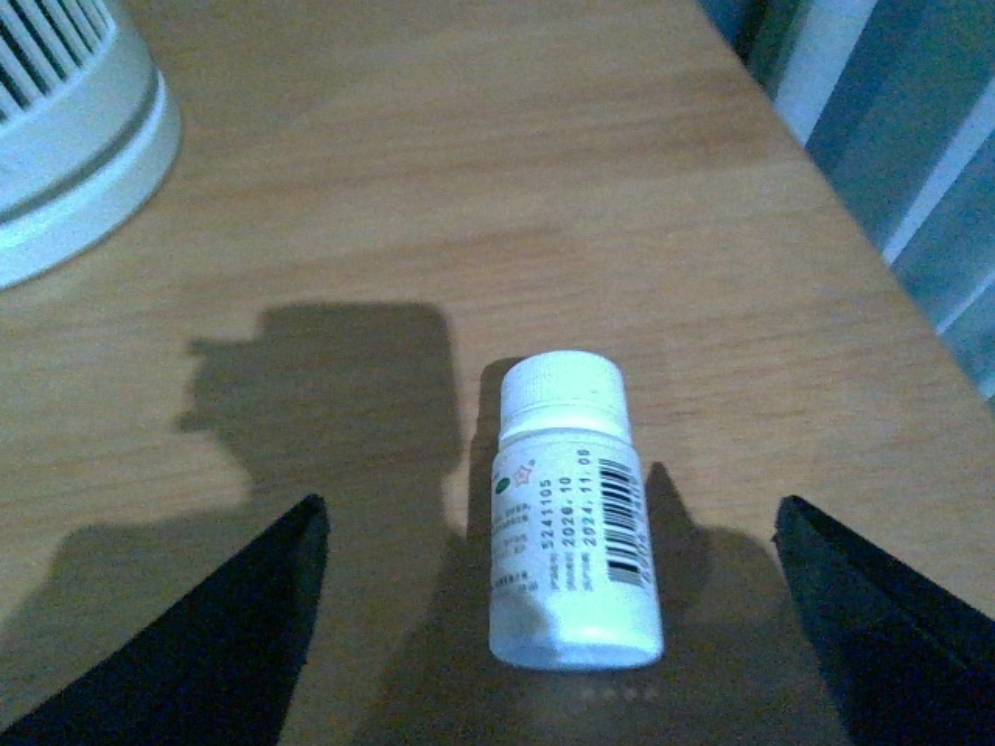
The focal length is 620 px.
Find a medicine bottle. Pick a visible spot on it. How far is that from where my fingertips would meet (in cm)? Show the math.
Where the fingertips would meet: at (546, 519), depth ≈ 10.0 cm
Medicine bottle: at (568, 512), depth ≈ 11.1 cm
Forward = object depth − fingertip depth = 11.1 − 10.0 = 1.1 cm
Right of the fingertips ≈ 0.5 cm
Down from the fingertips ≈ 0.1 cm
Distance = √(forward² + right² + down²) = √(1.1² + 0.5² + 0.1²) = 1.2 cm
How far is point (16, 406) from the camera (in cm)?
15.8
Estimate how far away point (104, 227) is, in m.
0.184
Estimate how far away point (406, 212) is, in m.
0.193
